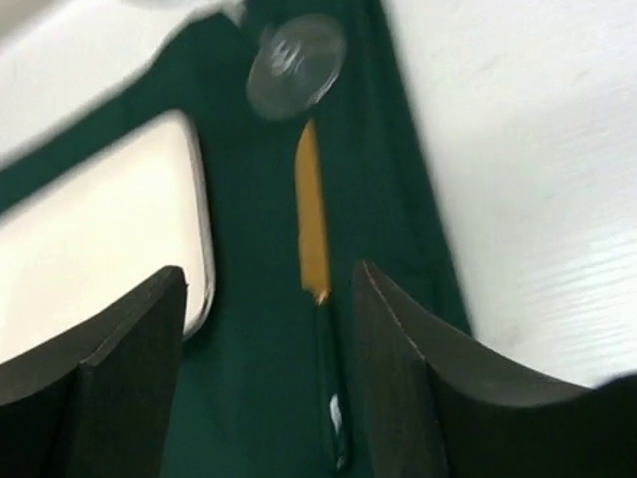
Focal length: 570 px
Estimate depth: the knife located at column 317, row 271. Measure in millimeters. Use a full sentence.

Along the camera's viewing axis, the knife located at column 317, row 271 is 317 millimeters out.

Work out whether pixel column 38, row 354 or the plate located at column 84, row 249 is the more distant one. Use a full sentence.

In terms of distance to the camera, between pixel column 38, row 354 and the plate located at column 84, row 249 the larger belongs to the plate located at column 84, row 249.

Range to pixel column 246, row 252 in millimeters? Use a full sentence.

The photo places pixel column 246, row 252 at a depth of 348 millimeters.

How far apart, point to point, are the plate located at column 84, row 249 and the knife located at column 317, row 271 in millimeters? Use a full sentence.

From the plate located at column 84, row 249 to the knife located at column 317, row 271 it is 204 millimeters.

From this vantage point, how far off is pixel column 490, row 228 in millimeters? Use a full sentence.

Pixel column 490, row 228 sits 280 millimeters from the camera.

